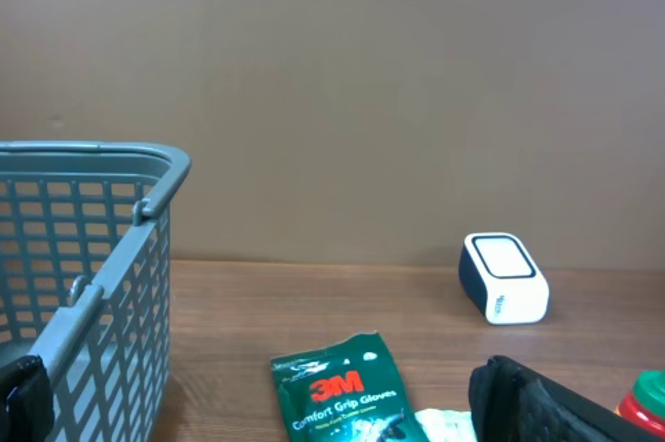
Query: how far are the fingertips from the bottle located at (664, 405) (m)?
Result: 0.374 m
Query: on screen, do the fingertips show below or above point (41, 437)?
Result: above
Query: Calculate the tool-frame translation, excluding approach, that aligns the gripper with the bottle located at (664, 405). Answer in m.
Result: right: 0.283 m; down: 0.186 m
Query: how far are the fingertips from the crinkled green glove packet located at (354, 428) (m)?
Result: 0.388 m
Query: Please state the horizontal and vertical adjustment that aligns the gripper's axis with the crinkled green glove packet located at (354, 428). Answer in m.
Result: right: 0.084 m; down: 0.301 m
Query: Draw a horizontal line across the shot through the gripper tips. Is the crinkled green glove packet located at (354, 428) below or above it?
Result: below
